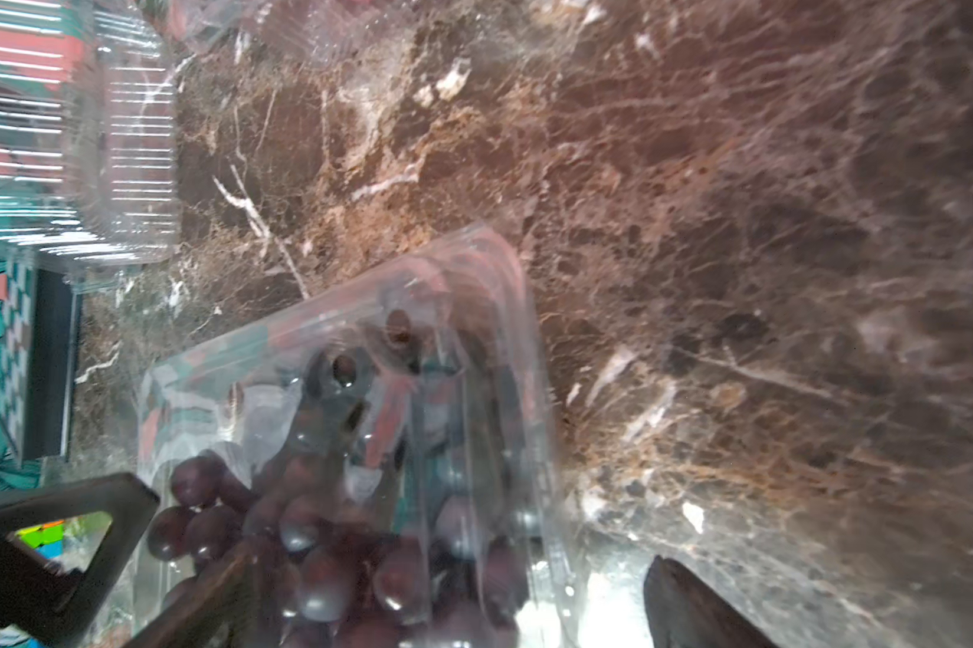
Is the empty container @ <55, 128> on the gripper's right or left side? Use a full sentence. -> In the photo, the empty container @ <55, 128> is found to the left of the gripper.
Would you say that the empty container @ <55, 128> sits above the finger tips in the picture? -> Yes.
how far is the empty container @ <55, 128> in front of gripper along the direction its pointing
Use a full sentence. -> The along-axis distance from the fingertips to the empty container @ <55, 128> works out to 0.167 m.
